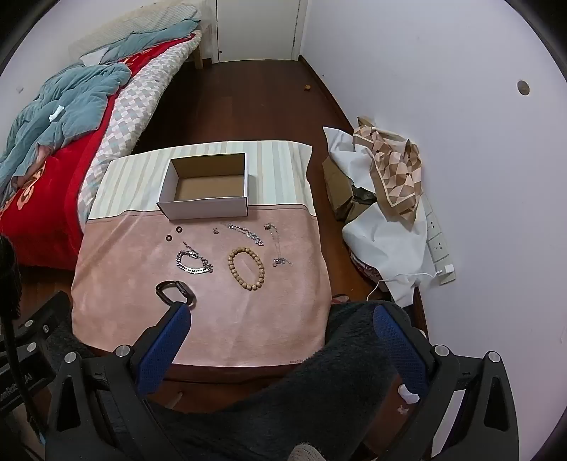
From where the picture was taken, the spot at (334, 189) is about 92 centimeters away.
Out of the spot at (440, 270) and the spot at (295, 242), closest to the camera is the spot at (295, 242).
In this image, the depth of the spot at (215, 405) is roughly 65 centimeters.
The spot at (343, 274) sits 90 centimeters from the camera.
The vector from the spot at (440, 270) to the spot at (343, 274) has a length of 42 centimeters.
Out of the spot at (415, 234) and the spot at (317, 328), the one further from the camera is the spot at (415, 234).
